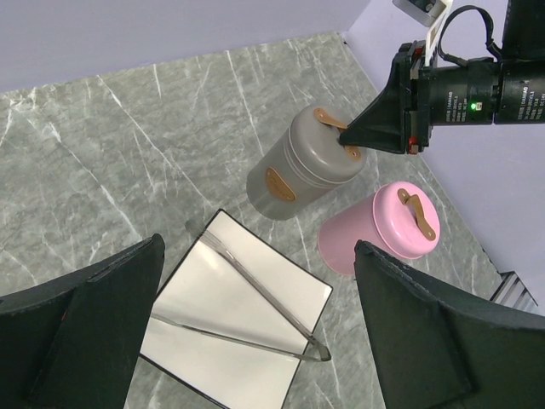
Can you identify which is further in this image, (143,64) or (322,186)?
(143,64)

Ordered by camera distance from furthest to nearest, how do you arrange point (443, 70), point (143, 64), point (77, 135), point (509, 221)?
1. point (509, 221)
2. point (143, 64)
3. point (77, 135)
4. point (443, 70)

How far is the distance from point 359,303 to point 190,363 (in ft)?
0.96

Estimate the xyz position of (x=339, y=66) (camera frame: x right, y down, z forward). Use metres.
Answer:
(0.156, -0.321, 0.764)

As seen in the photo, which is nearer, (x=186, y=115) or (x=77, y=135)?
(x=77, y=135)

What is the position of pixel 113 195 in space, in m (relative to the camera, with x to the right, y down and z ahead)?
(-0.214, -0.015, 0.449)

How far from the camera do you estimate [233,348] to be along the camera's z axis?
1.426ft

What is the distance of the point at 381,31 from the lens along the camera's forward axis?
0.78 metres

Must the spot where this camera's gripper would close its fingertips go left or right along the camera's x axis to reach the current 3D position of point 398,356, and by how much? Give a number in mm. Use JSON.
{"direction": "right", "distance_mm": 43}

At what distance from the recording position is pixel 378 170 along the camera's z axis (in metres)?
0.70

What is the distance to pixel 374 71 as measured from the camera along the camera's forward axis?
83.1 centimetres

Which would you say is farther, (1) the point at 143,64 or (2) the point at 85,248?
(1) the point at 143,64

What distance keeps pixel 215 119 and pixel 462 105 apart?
379mm

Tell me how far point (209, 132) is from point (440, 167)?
0.56 meters

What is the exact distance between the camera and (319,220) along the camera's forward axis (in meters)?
0.58

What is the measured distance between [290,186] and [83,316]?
1.207 feet

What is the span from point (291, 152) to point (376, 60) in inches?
21.91

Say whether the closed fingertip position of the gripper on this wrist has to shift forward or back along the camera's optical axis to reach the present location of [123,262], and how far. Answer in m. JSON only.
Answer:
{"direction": "back", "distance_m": 0.039}

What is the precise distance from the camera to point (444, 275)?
26.45 inches

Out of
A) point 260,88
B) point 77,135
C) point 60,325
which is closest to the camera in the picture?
point 60,325

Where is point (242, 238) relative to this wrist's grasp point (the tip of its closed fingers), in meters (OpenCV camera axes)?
(-0.037, 0.029, 0.341)

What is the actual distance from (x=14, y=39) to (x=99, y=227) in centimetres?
23.9

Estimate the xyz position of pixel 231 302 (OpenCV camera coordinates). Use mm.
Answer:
(-55, 131, 457)

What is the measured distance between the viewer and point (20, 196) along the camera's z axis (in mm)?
401

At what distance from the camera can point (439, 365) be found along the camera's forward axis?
74 millimetres

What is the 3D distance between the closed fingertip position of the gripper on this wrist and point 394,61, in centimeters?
25.3

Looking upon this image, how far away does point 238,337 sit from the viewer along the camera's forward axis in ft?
1.46
